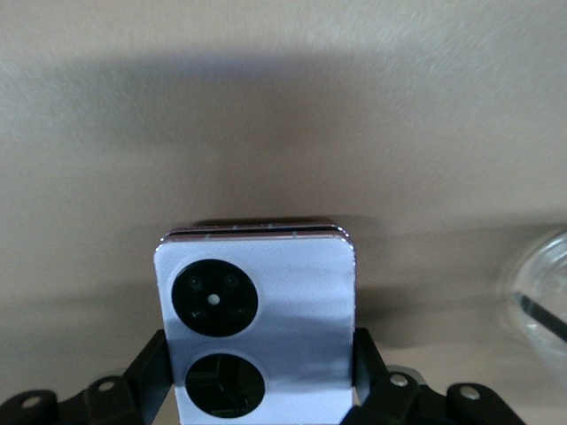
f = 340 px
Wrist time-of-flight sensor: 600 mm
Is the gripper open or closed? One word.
Open

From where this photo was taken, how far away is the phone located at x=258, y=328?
approximately 129 millimetres

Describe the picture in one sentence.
A pale folding phone with two round black areas on its back sits between black gripper fingers above a plain beige surface, with a clear round object at the right edge.

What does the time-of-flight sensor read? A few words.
It reads 600 mm.

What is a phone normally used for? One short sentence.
It is used for calling, messaging and taking photos.

